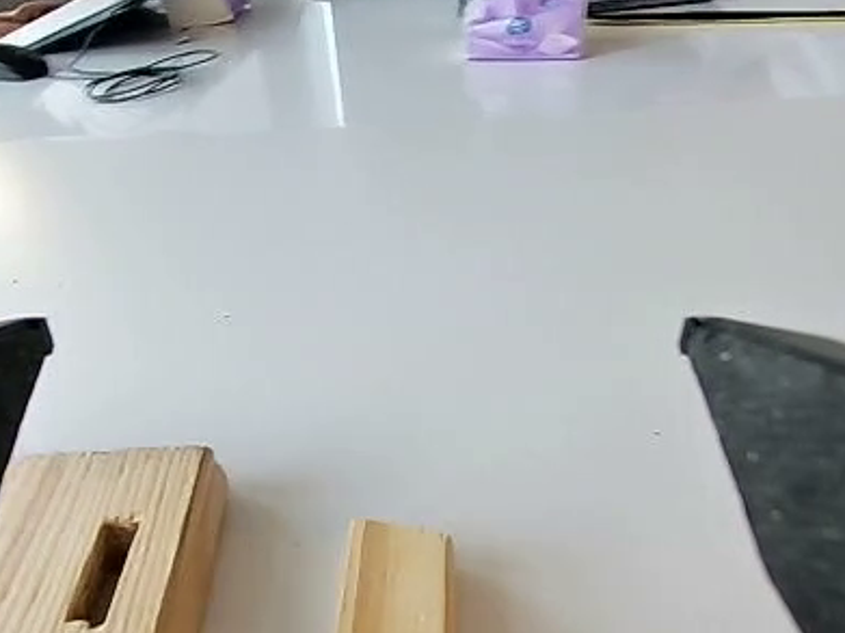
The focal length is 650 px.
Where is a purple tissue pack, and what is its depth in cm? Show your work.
Pixel: (530, 18)
Edge pixels: (467, 10), (584, 10)
Size in pixels = 584 - 467 = 117 px
True size ≈ 11.8 cm
Distance = focal length × true size / size in pixels = 650 × 11.8 / 117 = 65.6 cm
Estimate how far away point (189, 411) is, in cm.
30.3
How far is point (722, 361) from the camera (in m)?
0.08
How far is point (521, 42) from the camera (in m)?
0.66
